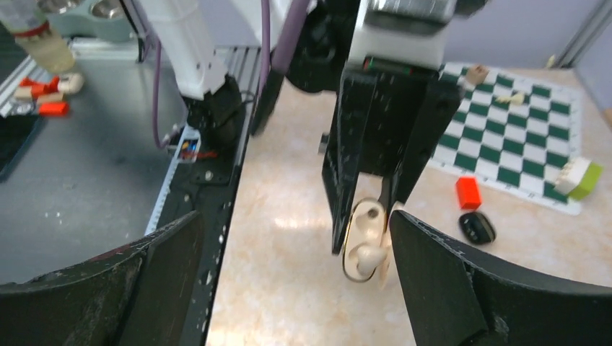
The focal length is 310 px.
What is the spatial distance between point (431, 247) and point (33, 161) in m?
0.735

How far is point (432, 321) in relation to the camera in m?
0.102

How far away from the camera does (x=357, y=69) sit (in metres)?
0.195

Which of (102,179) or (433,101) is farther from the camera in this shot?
(102,179)

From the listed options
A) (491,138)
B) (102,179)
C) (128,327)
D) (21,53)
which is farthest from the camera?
(21,53)

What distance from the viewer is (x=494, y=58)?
76.0cm

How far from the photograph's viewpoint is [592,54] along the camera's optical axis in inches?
26.83

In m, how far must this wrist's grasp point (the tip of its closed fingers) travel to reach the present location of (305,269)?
0.335

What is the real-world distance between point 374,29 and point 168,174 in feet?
1.576

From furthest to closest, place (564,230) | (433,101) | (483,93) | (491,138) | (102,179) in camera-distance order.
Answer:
1. (483,93)
2. (491,138)
3. (102,179)
4. (564,230)
5. (433,101)

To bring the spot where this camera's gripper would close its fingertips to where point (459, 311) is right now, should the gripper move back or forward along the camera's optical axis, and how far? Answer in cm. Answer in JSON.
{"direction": "back", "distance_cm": 6.4}

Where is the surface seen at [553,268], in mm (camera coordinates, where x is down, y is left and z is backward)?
(137, -362, -452)

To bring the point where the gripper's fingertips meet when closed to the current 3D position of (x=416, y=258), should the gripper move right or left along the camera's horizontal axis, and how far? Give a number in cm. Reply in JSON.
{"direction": "right", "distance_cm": 4.5}

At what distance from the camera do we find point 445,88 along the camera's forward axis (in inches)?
7.38

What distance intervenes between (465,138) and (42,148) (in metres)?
0.817

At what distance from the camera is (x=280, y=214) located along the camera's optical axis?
0.515 m

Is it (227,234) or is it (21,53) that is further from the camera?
(21,53)

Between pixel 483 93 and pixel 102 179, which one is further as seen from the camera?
pixel 483 93

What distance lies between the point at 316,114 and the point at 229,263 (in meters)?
0.338

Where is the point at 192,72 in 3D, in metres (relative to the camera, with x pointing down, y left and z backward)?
(-0.143, 0.159, -0.432)

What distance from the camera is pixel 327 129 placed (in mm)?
618

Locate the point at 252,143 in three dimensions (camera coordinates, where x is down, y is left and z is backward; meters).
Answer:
(-0.060, 0.104, -0.603)

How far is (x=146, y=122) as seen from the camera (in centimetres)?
63.5

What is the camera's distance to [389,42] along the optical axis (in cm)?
19.1

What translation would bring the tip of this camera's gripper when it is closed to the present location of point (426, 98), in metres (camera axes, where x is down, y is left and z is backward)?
(-0.067, -0.076, -0.038)

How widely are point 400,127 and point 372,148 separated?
0.028 metres

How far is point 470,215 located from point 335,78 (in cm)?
33.1
